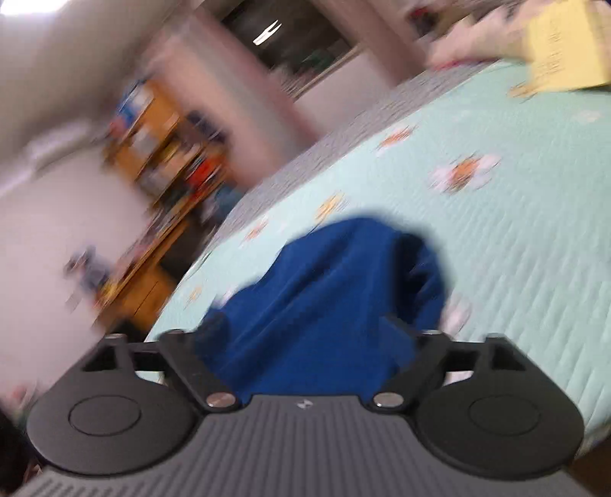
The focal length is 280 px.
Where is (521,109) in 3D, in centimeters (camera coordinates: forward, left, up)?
(40.8, -44.5, 28.8)

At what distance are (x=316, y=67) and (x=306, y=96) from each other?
47.0cm

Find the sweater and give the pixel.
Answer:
[336, 290]

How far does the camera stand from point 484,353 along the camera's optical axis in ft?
0.235

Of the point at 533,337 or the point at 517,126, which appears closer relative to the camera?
the point at 533,337

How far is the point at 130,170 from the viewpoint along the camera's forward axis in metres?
2.442

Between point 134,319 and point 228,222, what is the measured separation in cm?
87.2

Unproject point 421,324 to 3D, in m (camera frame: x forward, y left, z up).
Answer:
(0.261, -0.115, -0.075)

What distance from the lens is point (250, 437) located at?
1.76 inches

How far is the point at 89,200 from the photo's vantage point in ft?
6.779

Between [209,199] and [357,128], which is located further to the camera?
[209,199]

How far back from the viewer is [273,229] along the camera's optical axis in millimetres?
883

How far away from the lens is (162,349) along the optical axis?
0.253 feet

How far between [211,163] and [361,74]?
61.12 inches

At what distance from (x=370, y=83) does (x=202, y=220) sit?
2.013 metres

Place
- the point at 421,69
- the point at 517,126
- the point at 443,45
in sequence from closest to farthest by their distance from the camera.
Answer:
1. the point at 517,126
2. the point at 443,45
3. the point at 421,69

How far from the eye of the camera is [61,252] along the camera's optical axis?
5.409 ft

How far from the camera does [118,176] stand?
2464 millimetres
